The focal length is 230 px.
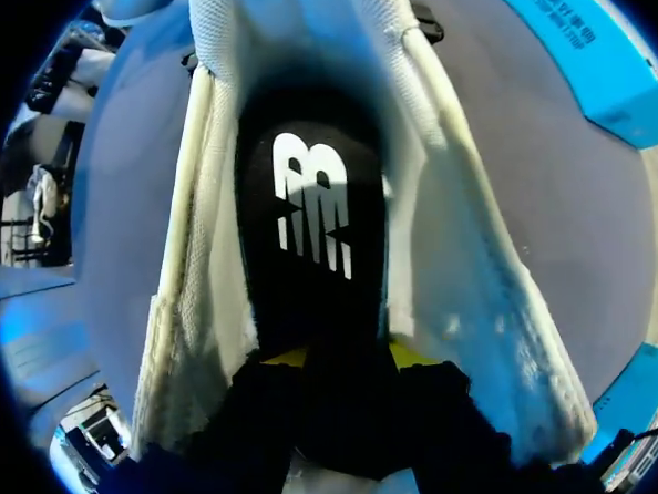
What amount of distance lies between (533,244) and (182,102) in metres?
0.293

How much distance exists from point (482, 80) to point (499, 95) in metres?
0.018

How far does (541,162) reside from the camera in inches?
4.57

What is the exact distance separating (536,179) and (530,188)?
0.043 ft

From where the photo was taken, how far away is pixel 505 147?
11.9cm

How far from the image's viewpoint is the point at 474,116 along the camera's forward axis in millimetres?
121

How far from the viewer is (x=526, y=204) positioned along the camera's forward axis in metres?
0.118

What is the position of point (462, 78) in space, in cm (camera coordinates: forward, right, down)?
(12.1, 9.7, -13.2)

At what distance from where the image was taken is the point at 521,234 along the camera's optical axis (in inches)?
4.69

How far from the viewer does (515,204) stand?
0.119 metres

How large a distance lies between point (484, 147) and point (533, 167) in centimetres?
4.9

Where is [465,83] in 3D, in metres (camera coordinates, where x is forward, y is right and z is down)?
(0.121, 0.098, -0.126)

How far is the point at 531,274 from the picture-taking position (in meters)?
0.119

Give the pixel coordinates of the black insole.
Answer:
(307,251)

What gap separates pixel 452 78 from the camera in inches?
4.78
